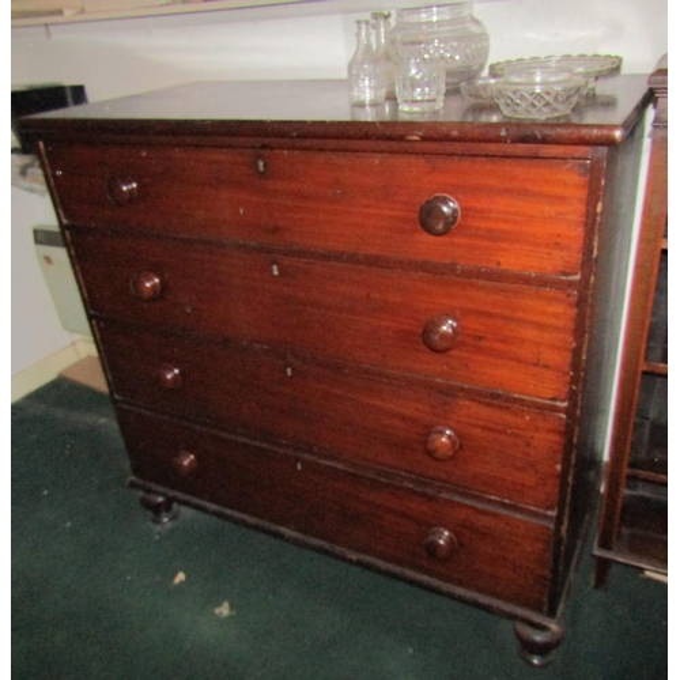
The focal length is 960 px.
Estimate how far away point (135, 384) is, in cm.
214.8
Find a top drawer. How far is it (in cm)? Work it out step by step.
Location: (336, 201)
Edge pixels: (55, 181), (585, 218)
Apparent span = √((585 − 55)² + (218 − 181)²) = 531 px
Physical span ≈ 92.2 cm
Distance from the camera = focal length × physical span / apparent span = 960 × 92.2 / 531 = 166.7 cm
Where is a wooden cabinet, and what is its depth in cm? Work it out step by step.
Location: (361, 321)
Edge pixels: (23, 125), (600, 457)
Apparent span = √((600 − 23)² + (457 − 125)²) = 666 px
Physical span ≈ 123.5 cm
Distance from the camera = focal length × physical span / apparent span = 960 × 123.5 / 666 = 178.0 cm
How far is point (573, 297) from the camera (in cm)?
154.9
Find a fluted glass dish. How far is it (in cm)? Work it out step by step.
Location: (566, 63)
Edge pixels: (488, 67), (620, 64)
Apparent span = √((620 − 488)² + (67 − 64)²) = 132 px
Physical span ≈ 24.7 cm
Distance from the camera = focal length × physical span / apparent span = 960 × 24.7 / 132 = 179.6 cm
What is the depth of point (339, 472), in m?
1.941
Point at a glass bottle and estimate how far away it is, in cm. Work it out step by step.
Location: (384, 51)
Edge pixels: (378, 12), (391, 98)
Apparent span = √((391 − 378)² + (98 − 12)²) = 87 px
Physical span ≈ 16.9 cm
Distance from the camera = focal length × physical span / apparent span = 960 × 16.9 / 87 = 186.5 cm
